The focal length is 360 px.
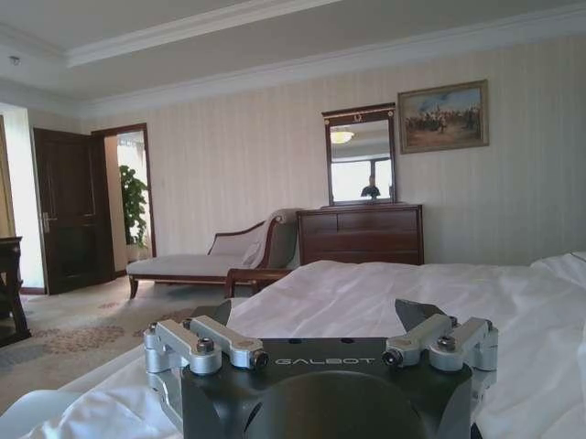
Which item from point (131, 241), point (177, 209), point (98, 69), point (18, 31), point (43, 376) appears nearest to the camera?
point (43, 376)

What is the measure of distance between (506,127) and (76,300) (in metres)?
4.697

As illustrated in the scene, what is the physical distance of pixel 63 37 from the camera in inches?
131.23

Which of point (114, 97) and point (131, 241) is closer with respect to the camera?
point (114, 97)

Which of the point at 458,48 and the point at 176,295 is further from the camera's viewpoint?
the point at 176,295

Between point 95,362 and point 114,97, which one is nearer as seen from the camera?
point 95,362

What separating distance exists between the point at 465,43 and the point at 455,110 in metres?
0.613

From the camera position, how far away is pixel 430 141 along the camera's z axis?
3.490 meters

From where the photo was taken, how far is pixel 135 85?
427.7 cm

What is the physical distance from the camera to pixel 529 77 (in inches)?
125.74

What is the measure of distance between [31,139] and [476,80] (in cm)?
480.2

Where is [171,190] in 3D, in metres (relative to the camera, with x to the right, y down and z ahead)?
(-1.527, -0.420, 4.472)

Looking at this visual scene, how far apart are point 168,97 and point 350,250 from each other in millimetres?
2933

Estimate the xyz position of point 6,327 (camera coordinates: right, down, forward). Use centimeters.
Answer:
(-224.4, 80.7, 278.8)

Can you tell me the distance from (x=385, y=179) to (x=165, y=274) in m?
2.464

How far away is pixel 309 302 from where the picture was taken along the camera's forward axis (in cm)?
119.4

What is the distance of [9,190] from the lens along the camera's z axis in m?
4.343

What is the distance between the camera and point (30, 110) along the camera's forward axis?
419.5cm

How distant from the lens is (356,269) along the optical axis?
5.366 ft

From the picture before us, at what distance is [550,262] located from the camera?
59.52 inches

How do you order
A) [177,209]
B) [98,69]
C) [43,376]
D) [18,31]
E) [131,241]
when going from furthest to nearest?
1. [131,241]
2. [177,209]
3. [98,69]
4. [18,31]
5. [43,376]

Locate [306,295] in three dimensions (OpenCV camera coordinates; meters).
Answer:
(0.041, 0.256, 1.296)

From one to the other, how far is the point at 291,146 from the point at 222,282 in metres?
1.622
